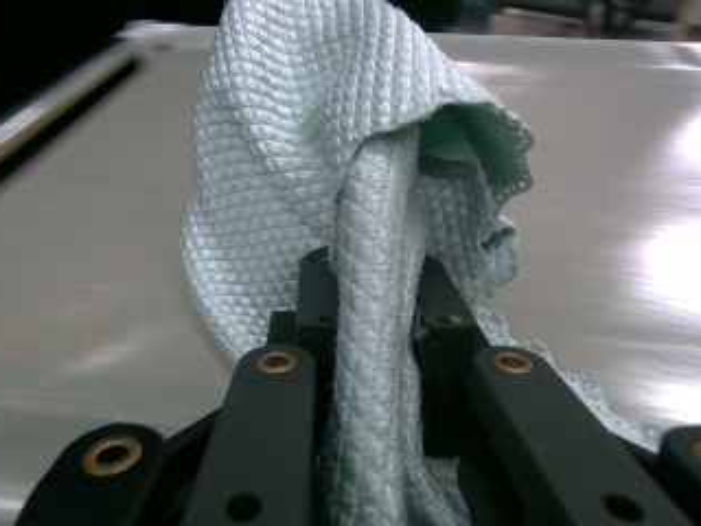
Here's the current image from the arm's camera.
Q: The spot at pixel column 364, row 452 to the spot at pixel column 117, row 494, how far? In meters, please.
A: 0.035 m
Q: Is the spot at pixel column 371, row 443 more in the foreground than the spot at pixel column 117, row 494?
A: no
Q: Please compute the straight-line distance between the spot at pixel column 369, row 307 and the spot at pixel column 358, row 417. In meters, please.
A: 0.017 m
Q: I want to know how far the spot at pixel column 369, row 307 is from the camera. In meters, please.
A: 0.078 m
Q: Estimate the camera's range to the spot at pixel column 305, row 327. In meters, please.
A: 0.076 m
